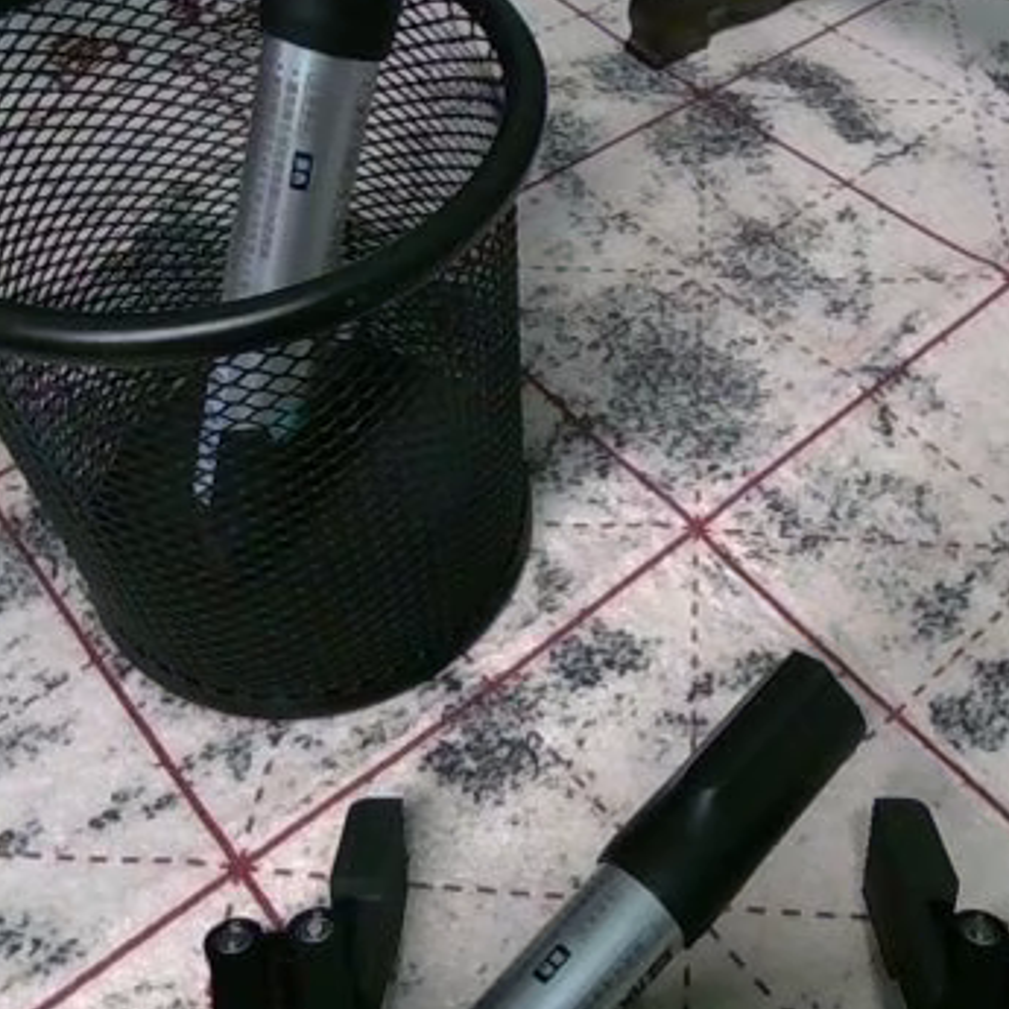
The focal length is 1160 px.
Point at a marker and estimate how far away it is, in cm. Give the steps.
Location: (679, 864)
Edge pixels: (595, 872), (679, 949)
Span in pixels = √((679 - 595)² + (949 - 872)²) = 114 px
True span ≈ 1.6 cm
Distance = focal length × true span / span in pixels = 1160 × 1.6 / 114 = 16.3 cm
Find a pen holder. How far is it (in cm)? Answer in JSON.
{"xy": [250, 574], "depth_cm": 16.3}
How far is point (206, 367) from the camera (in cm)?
12.9
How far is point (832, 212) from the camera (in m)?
0.275
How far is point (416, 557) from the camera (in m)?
0.178
